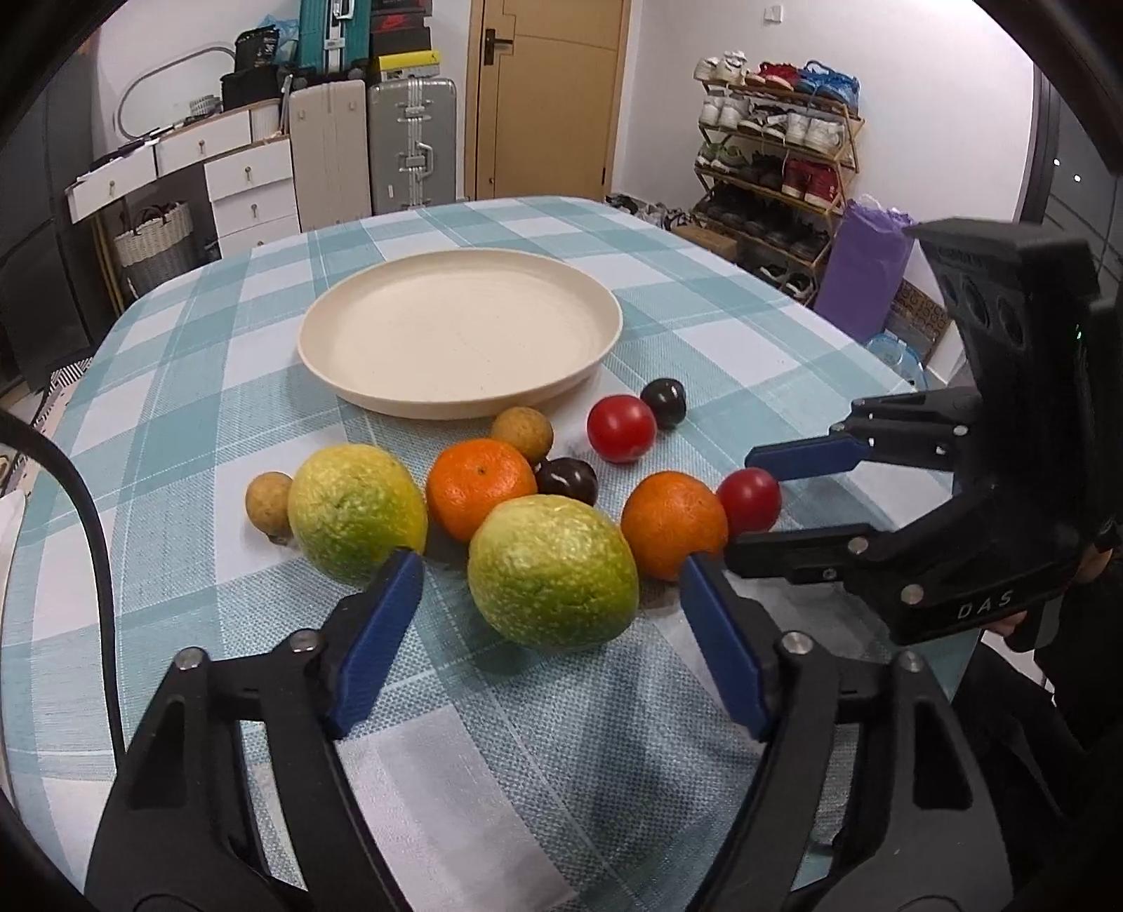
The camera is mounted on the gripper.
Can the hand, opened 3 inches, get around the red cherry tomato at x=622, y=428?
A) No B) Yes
B
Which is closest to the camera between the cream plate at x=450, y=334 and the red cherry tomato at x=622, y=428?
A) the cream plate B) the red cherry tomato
B
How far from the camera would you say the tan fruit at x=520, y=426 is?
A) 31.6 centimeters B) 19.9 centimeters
B
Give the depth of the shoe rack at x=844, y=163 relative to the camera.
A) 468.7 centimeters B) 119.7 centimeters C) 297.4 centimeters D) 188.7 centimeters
B
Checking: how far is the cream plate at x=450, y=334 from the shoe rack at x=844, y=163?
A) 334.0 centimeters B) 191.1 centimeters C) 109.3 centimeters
B
